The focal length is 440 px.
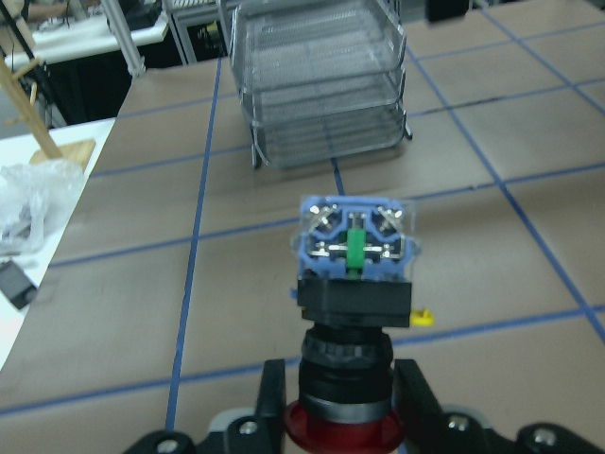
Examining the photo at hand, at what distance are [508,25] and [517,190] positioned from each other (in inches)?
26.14

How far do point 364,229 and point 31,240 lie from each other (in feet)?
2.689

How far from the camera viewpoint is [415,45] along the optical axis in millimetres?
1096

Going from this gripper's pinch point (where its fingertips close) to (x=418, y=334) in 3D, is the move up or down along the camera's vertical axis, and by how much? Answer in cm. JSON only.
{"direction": "down", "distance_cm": 6.7}

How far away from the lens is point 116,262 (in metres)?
0.674

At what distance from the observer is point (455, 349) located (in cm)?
48.6

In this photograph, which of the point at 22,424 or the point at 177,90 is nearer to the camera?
the point at 22,424

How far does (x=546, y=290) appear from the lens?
52.5 cm

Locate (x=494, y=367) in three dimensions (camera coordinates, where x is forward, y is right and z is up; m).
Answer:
(0.465, 0.200, -0.150)

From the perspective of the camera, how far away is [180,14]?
1396mm

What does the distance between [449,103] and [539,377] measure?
1.907 feet

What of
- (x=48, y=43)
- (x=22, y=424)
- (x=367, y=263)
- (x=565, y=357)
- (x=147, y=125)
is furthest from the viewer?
(x=48, y=43)

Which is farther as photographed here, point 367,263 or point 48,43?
point 48,43

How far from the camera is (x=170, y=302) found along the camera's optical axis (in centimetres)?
59.8

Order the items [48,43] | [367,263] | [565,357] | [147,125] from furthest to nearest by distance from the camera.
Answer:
[48,43] → [147,125] → [565,357] → [367,263]

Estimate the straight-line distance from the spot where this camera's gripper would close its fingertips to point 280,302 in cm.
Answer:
41.4

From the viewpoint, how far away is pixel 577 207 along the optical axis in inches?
24.29

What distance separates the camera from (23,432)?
490 mm

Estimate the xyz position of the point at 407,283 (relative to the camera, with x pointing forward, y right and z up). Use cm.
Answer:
(12.5, 2.9, -1.6)

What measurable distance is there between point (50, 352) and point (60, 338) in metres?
0.021

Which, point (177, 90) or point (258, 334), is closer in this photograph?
point (258, 334)

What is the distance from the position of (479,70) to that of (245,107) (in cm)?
55.4

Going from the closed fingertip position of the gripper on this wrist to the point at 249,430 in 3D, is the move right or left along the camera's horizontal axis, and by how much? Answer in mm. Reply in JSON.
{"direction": "left", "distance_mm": 26}

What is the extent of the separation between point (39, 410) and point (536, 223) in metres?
0.674

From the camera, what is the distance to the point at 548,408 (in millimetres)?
426

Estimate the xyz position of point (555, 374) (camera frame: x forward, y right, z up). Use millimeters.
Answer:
(450, 256, -153)

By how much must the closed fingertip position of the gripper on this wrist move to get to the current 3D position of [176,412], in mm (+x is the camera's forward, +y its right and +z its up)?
(319, -155, -146)
